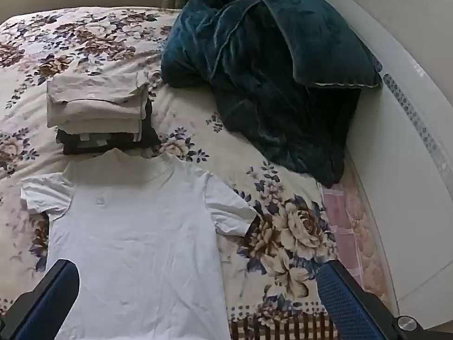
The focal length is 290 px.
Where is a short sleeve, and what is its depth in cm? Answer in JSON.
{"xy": [232, 215], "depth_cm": 81.5}
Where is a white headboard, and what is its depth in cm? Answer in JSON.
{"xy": [418, 217], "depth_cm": 67.1}
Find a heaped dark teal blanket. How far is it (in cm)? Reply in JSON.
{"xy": [284, 81], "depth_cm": 94.8}
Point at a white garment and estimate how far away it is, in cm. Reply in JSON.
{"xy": [137, 223], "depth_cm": 76.2}
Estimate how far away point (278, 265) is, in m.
0.751
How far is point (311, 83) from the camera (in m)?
0.840
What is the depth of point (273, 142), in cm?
94.7
